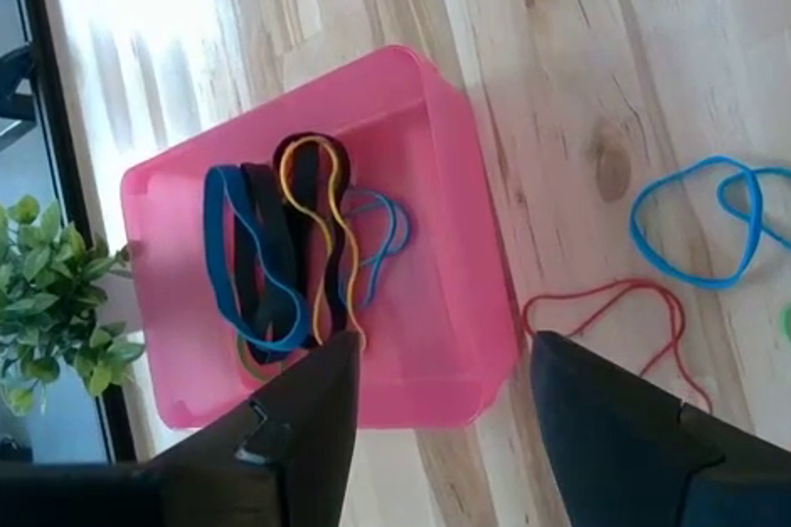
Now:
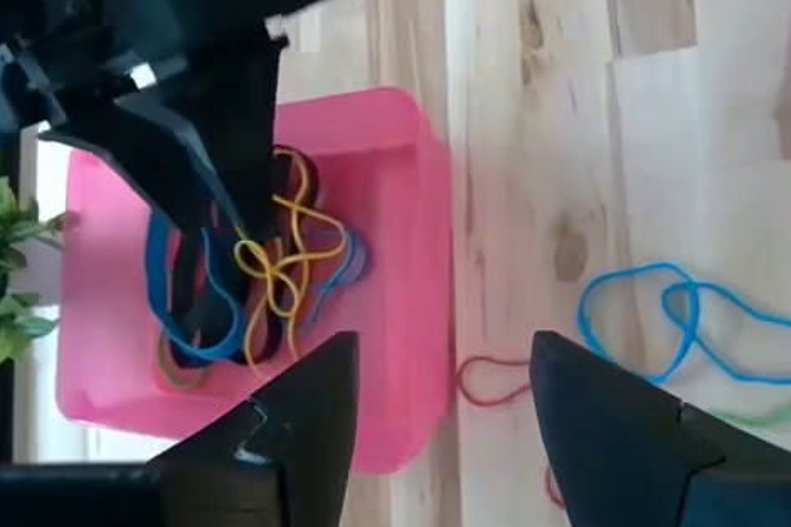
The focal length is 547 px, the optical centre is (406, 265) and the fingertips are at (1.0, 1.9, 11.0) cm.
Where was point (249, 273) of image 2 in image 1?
[303, 264]
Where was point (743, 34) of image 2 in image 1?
out of view
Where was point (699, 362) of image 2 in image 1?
[772, 253]
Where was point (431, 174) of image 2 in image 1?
[453, 123]
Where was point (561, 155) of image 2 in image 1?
[581, 72]
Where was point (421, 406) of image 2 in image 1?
[484, 359]
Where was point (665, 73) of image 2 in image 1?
out of view
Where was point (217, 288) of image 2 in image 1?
[278, 284]
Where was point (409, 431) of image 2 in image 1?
[478, 384]
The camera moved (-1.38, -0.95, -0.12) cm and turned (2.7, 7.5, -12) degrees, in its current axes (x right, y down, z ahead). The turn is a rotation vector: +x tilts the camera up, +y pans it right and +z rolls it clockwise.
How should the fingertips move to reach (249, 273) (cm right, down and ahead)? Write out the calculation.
In image 1: (303, 264)
Lens distortion: small
Without the rotation = (303, 264) rotated by (-2.7, -7.5, 12) degrees = (227, 260)
Shift in x = 227 - 249 = -22 px
Pixels from centre = 227 - 406 = -179 px
Depth = (focal length * move right - pixels from centre * move ahead) / shift = (547 * (-1.38) - (-179) * (-0.12)) / (-22) = (-754.86 - 21.48) / (-22) = -776.34 / (-22) = 35.3 cm
Right of the camera = (x - centre x) * depth / focal length = (249 - 406) * 35.3 / 547 = -10.1 cm
Down from the camera = (y - centre y) * depth / focal length = (273 - 265) * 35.3 / 547 = 0.5 cm
Offset = (right, down, depth) - fingertips = (-10.1, 0.5, 35.3) - (1.0, 1.9, 11.0) = (-11.1, -1.4, 24.3) cm
Between the fingers? no
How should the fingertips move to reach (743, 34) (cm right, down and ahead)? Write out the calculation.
In image 1: out of view, so can't triangulate
Depth by eye ≈ 26.1 cm
Right of the camera ≈ 16.3 cm
Down from the camera ≈ -11.2 cm
Offset = (right, down, depth) - fingertips = (16.3, -11.2, 26.1) - (1.0, 1.9, 11.0) = (15.3, -13.1, 15.1) cm
Between the fingers? no
